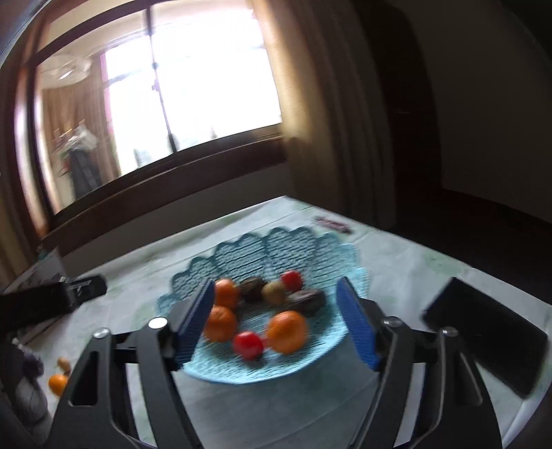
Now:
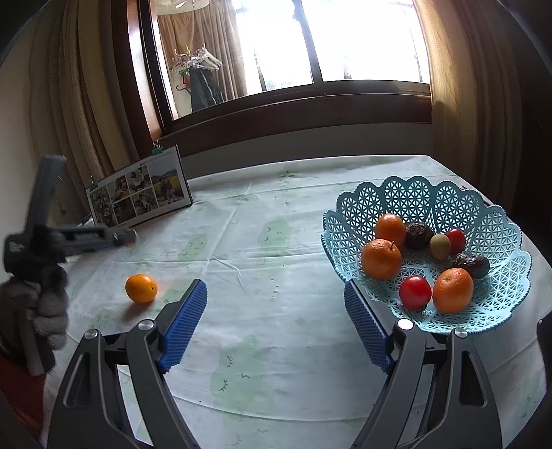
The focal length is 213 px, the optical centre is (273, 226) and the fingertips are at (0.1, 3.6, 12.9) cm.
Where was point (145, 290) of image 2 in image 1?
[62, 388]
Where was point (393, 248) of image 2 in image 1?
[222, 312]
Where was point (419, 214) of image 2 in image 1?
[255, 267]
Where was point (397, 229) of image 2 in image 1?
[226, 293]
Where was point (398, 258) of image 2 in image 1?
[230, 319]
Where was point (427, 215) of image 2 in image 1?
[263, 266]
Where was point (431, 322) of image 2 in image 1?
[269, 366]
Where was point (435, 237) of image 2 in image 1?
[265, 287]
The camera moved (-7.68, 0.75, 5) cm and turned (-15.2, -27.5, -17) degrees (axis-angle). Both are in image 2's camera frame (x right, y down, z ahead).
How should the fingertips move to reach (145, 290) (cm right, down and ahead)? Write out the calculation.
Same point in image 1: (62, 388)
Lens distortion: too large to triangulate
Depth ≈ 20.8 cm
Right of the camera ≈ -15.0 cm
Down from the camera ≈ 7.5 cm
Offset = (right, down, depth) - fingertips = (-15.0, 7.5, 20.8) - (0.1, 3.6, 12.9) = (-15.1, 3.9, 7.9) cm
Between the fingers? no
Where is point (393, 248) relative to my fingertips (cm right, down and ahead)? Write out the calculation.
Same point in image 1: (222, 312)
Lens distortion: too large to triangulate
Depth ≈ 16.8 cm
Right of the camera ≈ 10.7 cm
Down from the camera ≈ 1.9 cm
Offset = (right, down, depth) - fingertips = (10.7, 1.9, 16.8) - (0.1, 3.6, 12.9) = (10.6, -1.7, 3.9) cm
Between the fingers? no
